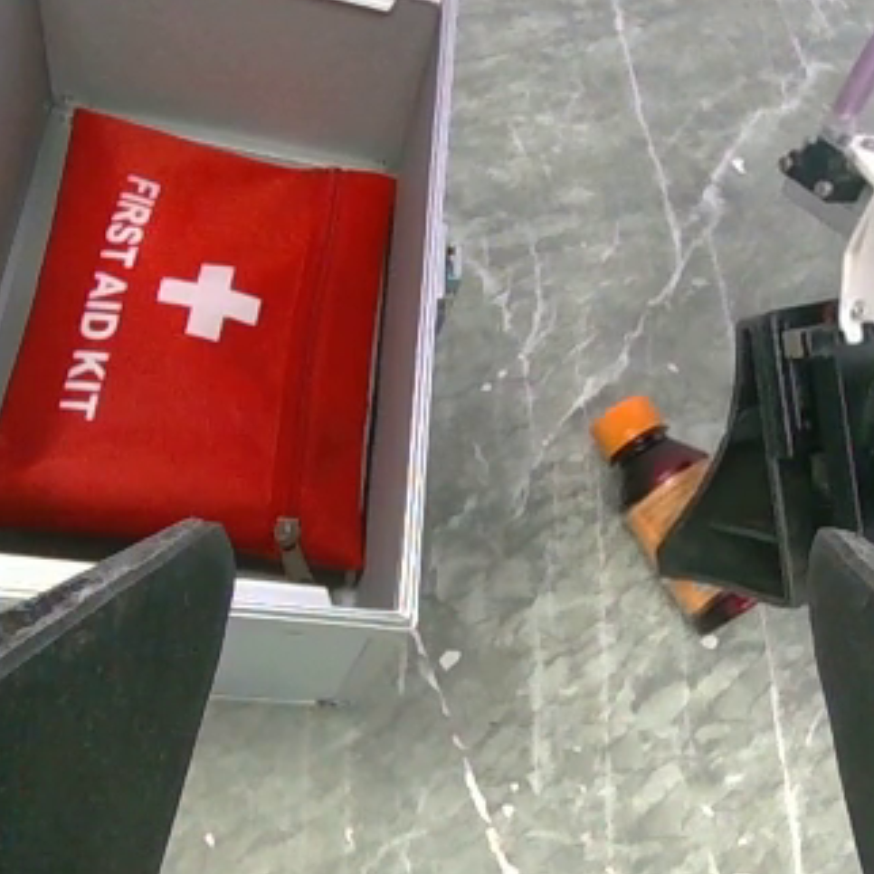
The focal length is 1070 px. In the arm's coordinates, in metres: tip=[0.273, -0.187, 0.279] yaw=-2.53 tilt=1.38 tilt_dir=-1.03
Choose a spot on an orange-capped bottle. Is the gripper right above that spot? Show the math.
Orange-capped bottle: at (660, 470)
Going straight down, the gripper lands at: (322, 822)
Gap right in the image ≈ 0.116 m
Gap up in the image ≈ 0.135 m
Image right, in the arm's axes = (cos(yaw), sin(yaw)) = (cos(-2.53), sin(-2.53)) = (-0.819, -0.574)
Image up, in the arm's axes = (-sin(yaw), cos(yaw)) = (0.574, -0.819)
Move = gap right × image right + gap up × image up = 0.116 × (-0.819, -0.574) + 0.135 × (0.574, -0.819) = (-0.018, -0.177) m
New position = tip + move = (0.273, -0.187) + (-0.018, -0.177) = (0.255, -0.364) m
Length of the move = √((-0.018)² + (-0.177)²) = 0.178 m
Lined up (within 0.02 m)? 0.178 ≥ 0.02, so no
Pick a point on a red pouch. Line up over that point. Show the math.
Red pouch: at (191, 378)
Going straight down, the gripper lands at: (322, 822)
Gap right in the image ≈ -0.069 m
Gap up in the image ≈ 0.141 m
Image right, in the arm's axes = (cos(yaw), sin(yaw)) = (cos(-2.53), sin(-2.53)) = (-0.819, -0.574)
Image up, in the arm's axes = (-sin(yaw), cos(yaw)) = (0.574, -0.819)
Move = gap right × image right + gap up × image up = -0.069 × (-0.819, -0.574) + 0.141 × (0.574, -0.819) = (0.137, -0.076) m
New position = tip + move = (0.273, -0.187) + (0.137, -0.076) = (0.410, -0.263) m
Length of the move = √(0.137² + (-0.076)²) = 0.157 m
Lined up before moving (within 0.02 m)? 0.157 ≥ 0.02, so no
